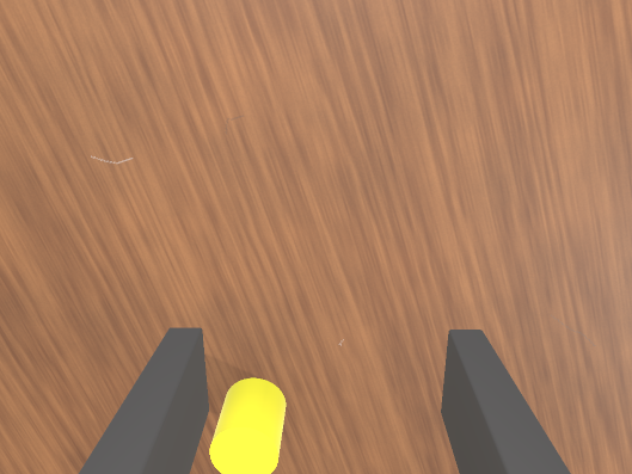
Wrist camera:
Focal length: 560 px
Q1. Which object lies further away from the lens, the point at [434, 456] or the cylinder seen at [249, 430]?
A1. The point at [434, 456]

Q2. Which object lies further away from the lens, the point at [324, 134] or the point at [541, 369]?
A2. The point at [541, 369]

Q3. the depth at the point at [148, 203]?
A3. 25.1 cm

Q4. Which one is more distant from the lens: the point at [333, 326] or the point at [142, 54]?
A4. The point at [333, 326]

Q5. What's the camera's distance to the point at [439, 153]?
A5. 23.7 cm

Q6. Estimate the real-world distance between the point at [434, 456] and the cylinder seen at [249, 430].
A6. 10.8 cm

